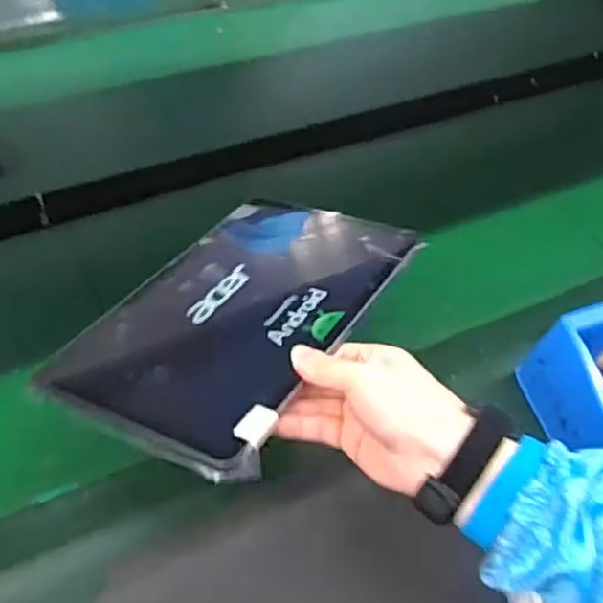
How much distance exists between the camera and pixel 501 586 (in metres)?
0.354

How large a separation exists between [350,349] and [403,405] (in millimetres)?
75

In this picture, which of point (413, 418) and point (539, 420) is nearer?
point (413, 418)

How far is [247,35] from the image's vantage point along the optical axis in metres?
1.022

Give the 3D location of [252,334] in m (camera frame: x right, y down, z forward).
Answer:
(-0.032, 0.022, 0.467)

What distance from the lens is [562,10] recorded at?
1066 millimetres

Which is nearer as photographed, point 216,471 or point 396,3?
point 216,471

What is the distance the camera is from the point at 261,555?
18.79 inches

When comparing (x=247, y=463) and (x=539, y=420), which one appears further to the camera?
(x=539, y=420)

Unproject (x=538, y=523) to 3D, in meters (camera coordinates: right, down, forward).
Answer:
(0.122, 0.114, 0.342)

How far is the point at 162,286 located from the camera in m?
0.523

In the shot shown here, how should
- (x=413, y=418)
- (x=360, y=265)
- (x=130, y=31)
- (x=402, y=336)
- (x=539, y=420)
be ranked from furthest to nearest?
(x=130, y=31), (x=402, y=336), (x=539, y=420), (x=360, y=265), (x=413, y=418)

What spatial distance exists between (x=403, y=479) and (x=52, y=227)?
1.635 feet

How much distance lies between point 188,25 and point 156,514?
2.358 feet

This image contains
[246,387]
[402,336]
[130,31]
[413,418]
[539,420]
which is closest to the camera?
[413,418]

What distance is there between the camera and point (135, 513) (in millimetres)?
532

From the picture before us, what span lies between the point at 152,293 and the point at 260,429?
6.53 inches

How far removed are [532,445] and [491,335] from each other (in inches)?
11.93

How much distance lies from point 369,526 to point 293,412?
12.3cm

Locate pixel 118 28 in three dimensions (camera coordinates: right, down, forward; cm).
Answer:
(-25.0, -37.6, 99.7)

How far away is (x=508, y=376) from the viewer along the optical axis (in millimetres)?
605

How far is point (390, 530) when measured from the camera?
49.0 cm

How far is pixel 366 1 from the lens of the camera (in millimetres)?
1073
